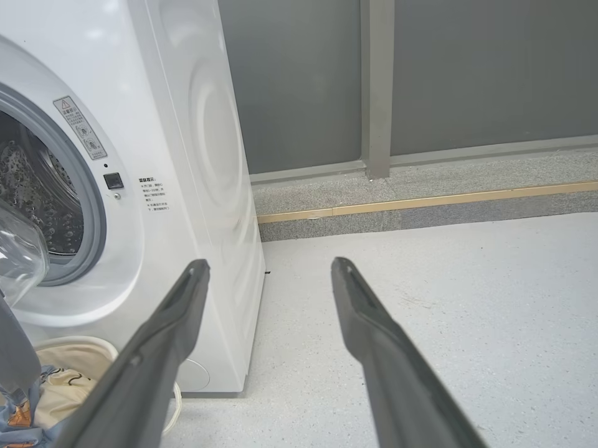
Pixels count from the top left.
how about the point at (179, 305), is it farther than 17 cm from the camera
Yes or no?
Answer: no
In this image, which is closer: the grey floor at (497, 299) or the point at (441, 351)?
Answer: the point at (441, 351)
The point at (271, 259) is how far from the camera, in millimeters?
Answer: 1120 mm
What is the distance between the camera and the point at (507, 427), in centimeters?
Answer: 54.6 cm
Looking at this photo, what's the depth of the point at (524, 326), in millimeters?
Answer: 757 mm
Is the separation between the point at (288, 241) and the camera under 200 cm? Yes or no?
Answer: yes
